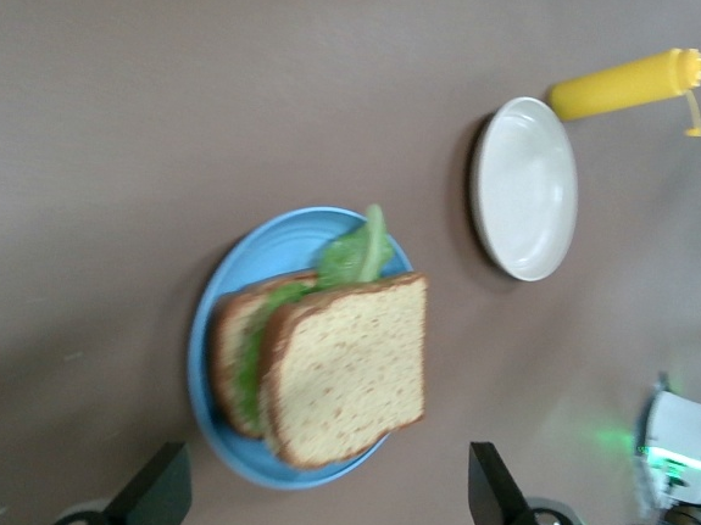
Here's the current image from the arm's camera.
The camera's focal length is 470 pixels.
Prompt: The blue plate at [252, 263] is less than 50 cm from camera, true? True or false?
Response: True.

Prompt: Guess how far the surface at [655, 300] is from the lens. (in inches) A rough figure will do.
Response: About 35 in from the camera.

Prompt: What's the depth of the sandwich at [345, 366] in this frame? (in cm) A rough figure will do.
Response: It's roughly 31 cm from the lens.

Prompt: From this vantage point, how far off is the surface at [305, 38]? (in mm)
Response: Looks like 362 mm.

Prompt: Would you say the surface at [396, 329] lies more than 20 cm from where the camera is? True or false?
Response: True.

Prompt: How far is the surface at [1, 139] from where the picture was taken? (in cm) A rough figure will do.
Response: It's roughly 24 cm from the lens.

